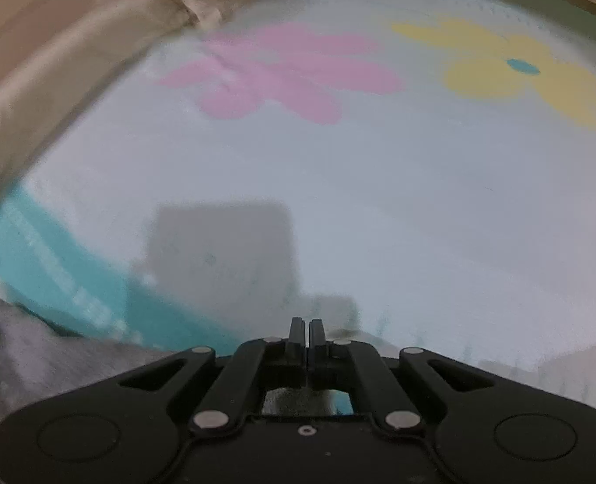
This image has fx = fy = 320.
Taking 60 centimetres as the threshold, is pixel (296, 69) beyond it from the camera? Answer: No.
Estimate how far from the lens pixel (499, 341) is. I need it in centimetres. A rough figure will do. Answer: 15 centimetres.
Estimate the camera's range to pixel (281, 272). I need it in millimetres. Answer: 187 millimetres.
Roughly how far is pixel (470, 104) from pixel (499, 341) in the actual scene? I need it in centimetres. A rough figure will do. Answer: 21 centimetres.
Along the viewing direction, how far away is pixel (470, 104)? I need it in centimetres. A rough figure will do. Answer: 24 centimetres.
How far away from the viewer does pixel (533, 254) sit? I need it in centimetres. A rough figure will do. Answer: 17 centimetres.
